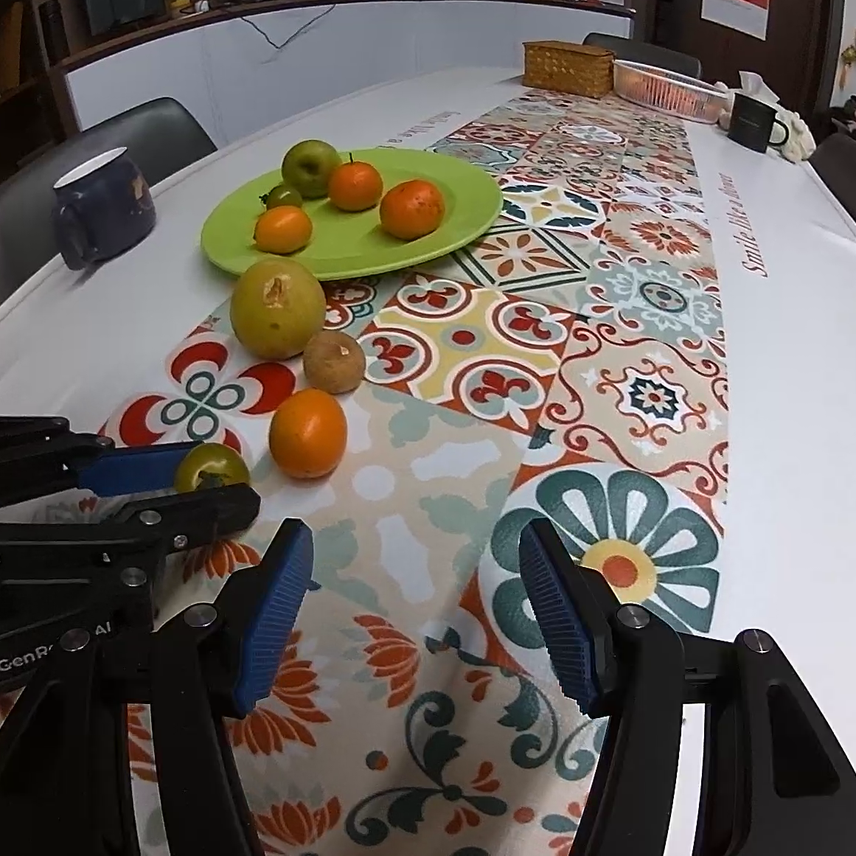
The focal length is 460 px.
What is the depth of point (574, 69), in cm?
64.8
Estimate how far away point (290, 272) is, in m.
0.199
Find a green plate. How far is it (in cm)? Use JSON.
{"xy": [349, 245], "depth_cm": 28.6}
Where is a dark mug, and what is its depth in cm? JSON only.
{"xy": [104, 211], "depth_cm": 29.6}
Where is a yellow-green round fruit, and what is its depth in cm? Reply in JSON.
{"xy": [280, 304], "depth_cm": 19.4}
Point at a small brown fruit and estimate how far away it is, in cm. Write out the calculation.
Position in the image: (333, 358)
Endpoints: (304, 362), (365, 362)
Apparent span = 365 - 304 = 61 px
Physical span: about 2.7 cm
Depth = focal length * physical span / apparent span = 460 * 2.7 / 61 = 20.4 cm
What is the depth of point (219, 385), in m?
0.217
